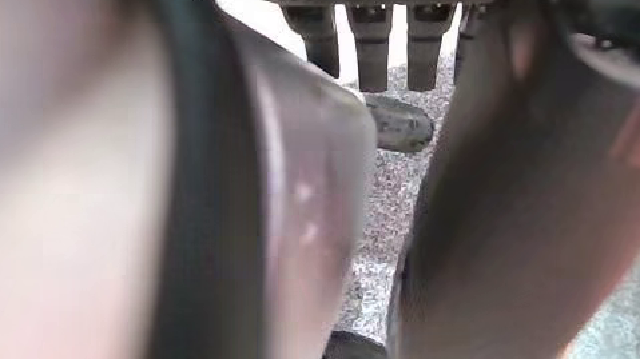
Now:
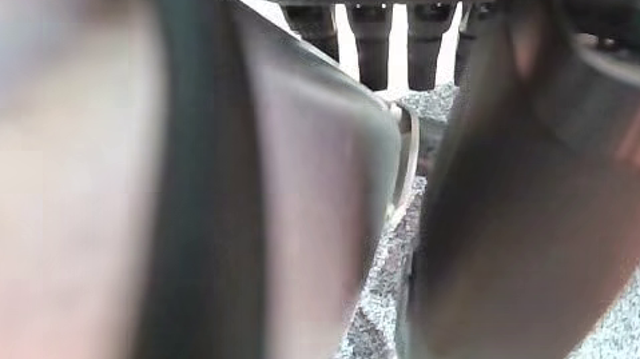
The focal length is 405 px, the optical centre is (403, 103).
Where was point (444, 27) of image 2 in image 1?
on the gripper
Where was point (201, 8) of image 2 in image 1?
on the gripper
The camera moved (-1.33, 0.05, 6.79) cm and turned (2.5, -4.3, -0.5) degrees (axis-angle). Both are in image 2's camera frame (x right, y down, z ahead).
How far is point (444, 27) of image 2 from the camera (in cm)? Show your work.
Match in image 1: it moves with the camera, so can't triangulate
Estimated depth: about 12.3 cm
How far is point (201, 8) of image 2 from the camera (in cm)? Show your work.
Match in image 1: it moves with the camera, so can't triangulate
Estimated depth: about 5.5 cm
